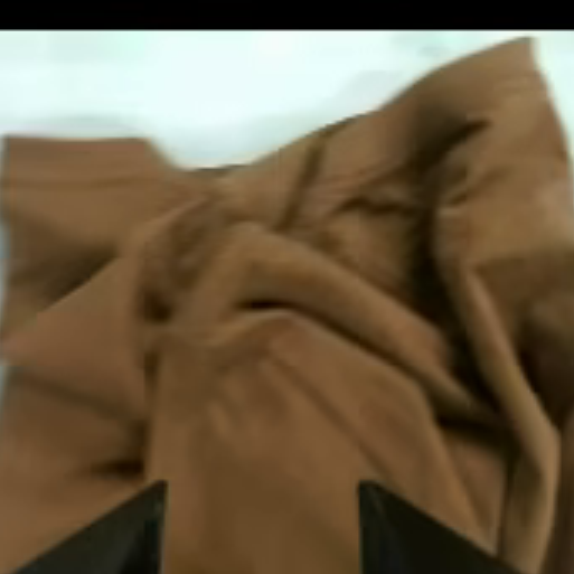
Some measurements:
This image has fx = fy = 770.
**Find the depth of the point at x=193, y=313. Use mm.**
302 mm.

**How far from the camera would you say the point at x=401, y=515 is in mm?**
164 mm.

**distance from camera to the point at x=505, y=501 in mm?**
302 mm.

